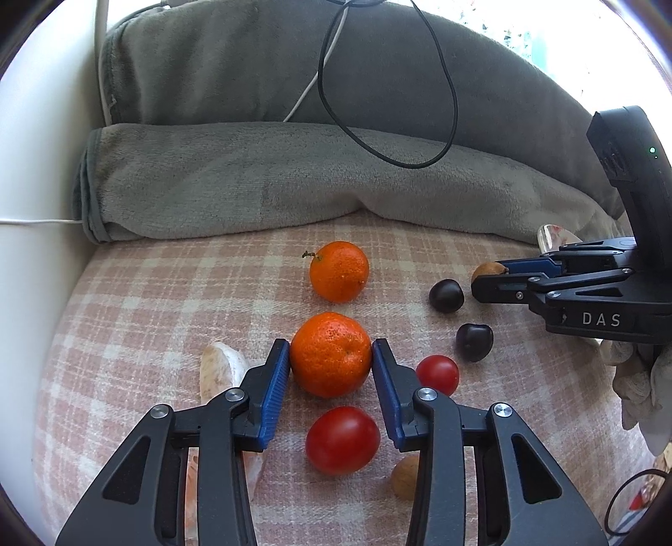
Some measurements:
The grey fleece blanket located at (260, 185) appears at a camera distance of 17.7 cm.
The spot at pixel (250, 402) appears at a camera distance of 7.2 cm.
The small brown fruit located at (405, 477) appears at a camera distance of 8.3 cm.
